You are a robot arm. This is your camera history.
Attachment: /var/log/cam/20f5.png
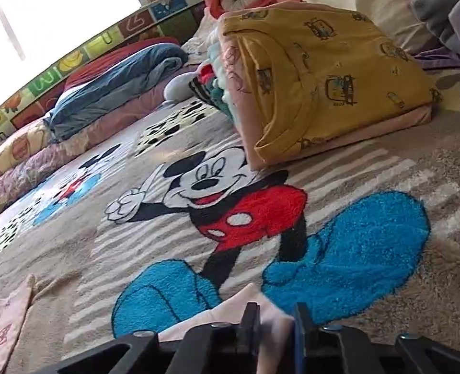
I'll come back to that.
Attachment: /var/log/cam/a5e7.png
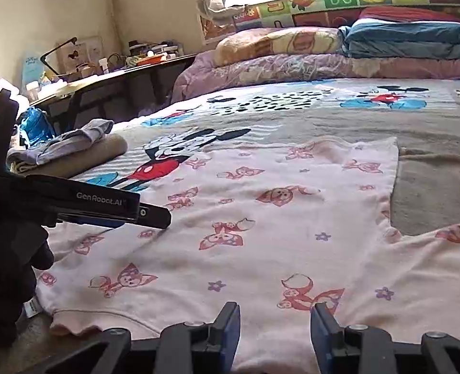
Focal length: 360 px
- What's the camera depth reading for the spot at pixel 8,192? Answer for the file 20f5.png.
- 122.1 cm
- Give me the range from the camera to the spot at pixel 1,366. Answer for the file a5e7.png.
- 16.1 cm
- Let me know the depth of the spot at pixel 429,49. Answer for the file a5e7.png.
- 76.7 cm
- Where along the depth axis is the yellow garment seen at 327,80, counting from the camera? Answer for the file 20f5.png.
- 29.4 cm
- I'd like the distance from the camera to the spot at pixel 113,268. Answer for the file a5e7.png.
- 22.4 cm
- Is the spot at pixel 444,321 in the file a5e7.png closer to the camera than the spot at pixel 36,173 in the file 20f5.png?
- yes
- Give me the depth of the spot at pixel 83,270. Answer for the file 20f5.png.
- 33.0 cm
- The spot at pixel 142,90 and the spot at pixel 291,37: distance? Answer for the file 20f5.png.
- 98.4 cm
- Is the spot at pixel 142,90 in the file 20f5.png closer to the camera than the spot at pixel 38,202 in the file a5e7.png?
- no
